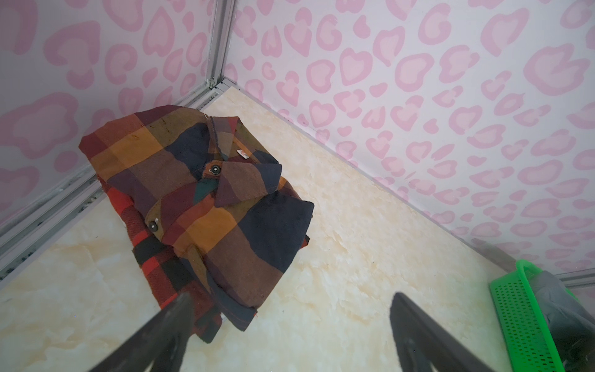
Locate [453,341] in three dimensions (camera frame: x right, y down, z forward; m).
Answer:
(0.050, 0.045, 0.064)

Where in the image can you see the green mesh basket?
(514, 312)

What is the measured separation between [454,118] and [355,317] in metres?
0.456

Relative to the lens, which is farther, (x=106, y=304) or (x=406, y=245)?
(x=406, y=245)

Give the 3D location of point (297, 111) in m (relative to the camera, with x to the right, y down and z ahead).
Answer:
(0.021, -0.194, 0.577)

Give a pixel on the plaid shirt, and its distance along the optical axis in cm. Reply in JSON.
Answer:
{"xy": [209, 193], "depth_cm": 26.1}

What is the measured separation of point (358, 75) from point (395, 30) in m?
0.098

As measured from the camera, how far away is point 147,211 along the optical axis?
0.244m

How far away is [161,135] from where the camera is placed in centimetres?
29.7

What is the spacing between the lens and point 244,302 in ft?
0.760

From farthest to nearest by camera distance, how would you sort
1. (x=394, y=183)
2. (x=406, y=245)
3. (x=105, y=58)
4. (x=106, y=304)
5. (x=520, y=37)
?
1. (x=394, y=183)
2. (x=406, y=245)
3. (x=520, y=37)
4. (x=105, y=58)
5. (x=106, y=304)

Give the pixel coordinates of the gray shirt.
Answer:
[554,296]

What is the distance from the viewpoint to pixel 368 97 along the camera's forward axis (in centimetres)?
49.8

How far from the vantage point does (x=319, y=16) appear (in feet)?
1.397

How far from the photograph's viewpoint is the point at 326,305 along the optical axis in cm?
36.0

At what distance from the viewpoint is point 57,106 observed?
0.868 feet

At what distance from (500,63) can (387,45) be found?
8.11 inches

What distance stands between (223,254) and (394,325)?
0.188 metres

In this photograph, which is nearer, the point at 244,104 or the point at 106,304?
the point at 106,304

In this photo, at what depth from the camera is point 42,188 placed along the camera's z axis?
11.84 inches
